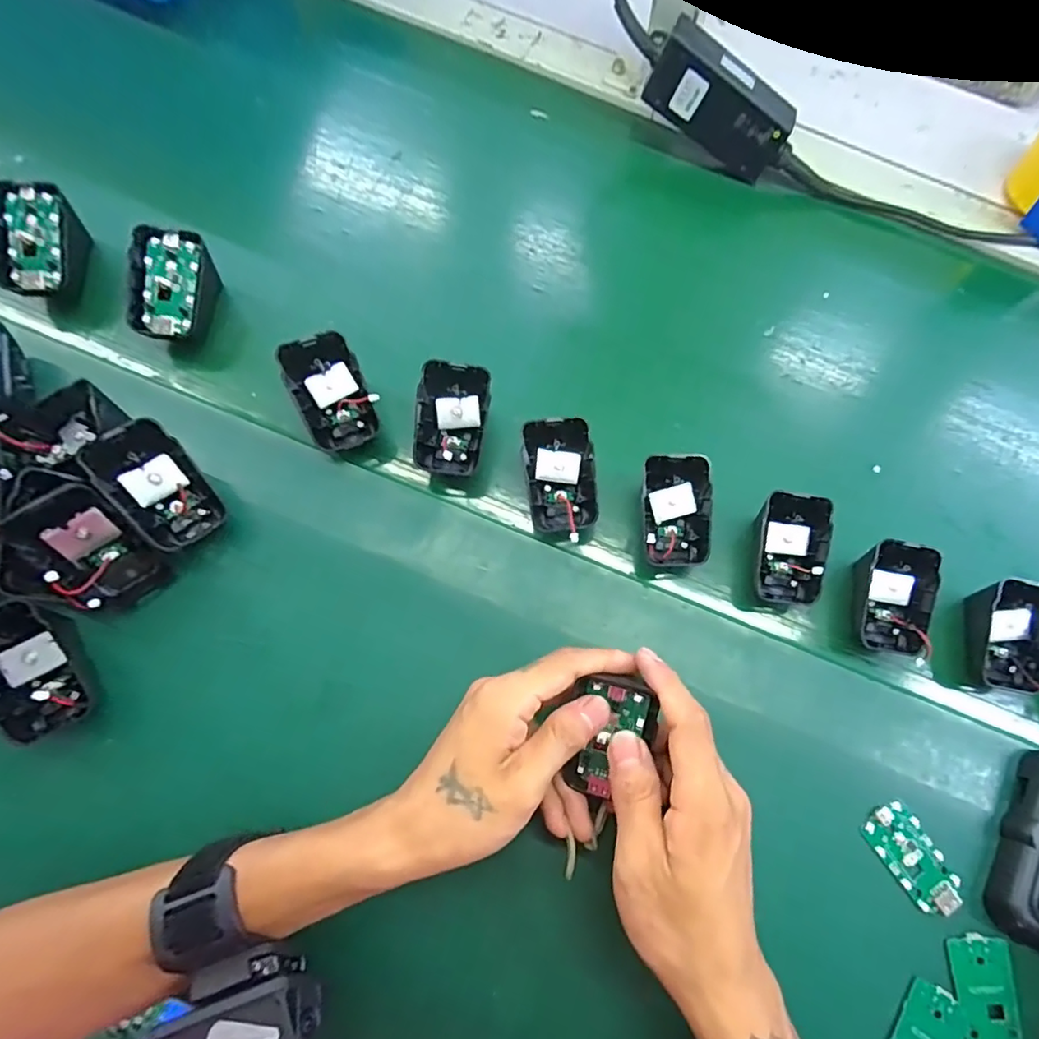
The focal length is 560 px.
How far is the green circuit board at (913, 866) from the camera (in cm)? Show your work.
Edges: (875, 808), (954, 914)
Actual span ≈ 7.7 cm
Span in the image = √((954 − 875)² + (914 − 808)²) = 132 px
Distance from the camera = focal length × actual span ÷ span in the image = 560 × 7.7 ÷ 132 = 32.7 cm
